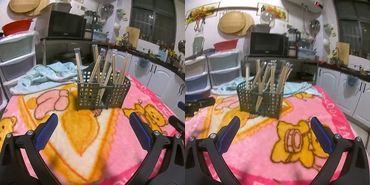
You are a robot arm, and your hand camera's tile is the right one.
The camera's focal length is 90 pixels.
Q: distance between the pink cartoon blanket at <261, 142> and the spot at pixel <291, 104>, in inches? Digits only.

9.9

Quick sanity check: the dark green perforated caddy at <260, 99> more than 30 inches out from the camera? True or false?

False

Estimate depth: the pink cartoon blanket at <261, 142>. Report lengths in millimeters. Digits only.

222

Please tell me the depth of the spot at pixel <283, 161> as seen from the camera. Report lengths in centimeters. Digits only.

16.7

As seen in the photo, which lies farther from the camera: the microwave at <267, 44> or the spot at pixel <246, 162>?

microwave at <267, 44>

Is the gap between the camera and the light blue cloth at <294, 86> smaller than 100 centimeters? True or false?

True

